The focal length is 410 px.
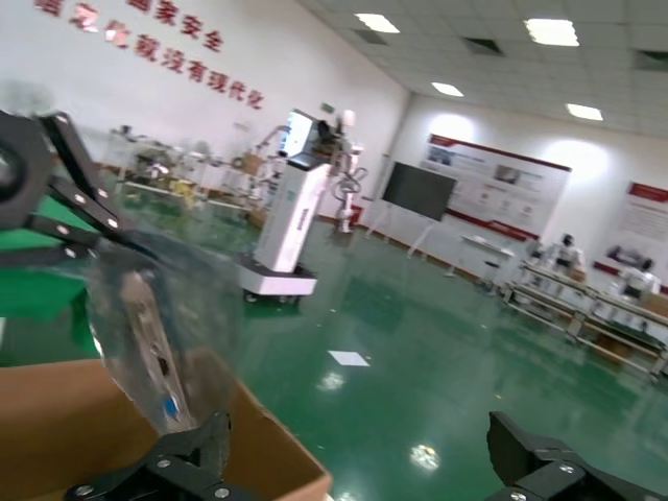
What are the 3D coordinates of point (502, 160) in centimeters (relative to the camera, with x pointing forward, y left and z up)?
(785.7, -320.4, 179.3)

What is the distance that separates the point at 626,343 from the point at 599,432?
3175 millimetres

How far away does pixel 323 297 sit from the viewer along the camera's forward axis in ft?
12.524

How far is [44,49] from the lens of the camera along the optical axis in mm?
4835

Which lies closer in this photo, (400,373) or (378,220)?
(400,373)

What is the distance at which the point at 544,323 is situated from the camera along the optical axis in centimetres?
626.5

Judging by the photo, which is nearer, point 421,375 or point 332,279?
point 421,375

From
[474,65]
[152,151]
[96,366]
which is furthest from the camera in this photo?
[474,65]

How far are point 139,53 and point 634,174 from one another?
7922mm

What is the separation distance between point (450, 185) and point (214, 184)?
4266 millimetres

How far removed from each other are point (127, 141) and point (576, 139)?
24.277 feet

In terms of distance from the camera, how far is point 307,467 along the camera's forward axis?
1.325ft

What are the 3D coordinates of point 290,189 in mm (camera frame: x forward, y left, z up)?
(3094, 344, 481)

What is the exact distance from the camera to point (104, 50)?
17.183 ft

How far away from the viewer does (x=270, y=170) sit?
666.8cm

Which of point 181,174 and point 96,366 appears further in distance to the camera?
point 181,174

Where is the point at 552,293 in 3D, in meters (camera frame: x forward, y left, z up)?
(6.458, -3.434, -0.644)

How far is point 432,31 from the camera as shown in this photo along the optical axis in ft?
20.161

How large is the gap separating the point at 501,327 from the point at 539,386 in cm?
161.0

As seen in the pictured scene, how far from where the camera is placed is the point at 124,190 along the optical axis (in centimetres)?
531.1

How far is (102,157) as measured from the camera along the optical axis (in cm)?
557.9

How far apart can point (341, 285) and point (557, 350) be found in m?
2.904

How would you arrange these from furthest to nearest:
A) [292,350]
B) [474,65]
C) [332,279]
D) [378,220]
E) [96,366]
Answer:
[378,220] → [474,65] → [332,279] → [292,350] → [96,366]
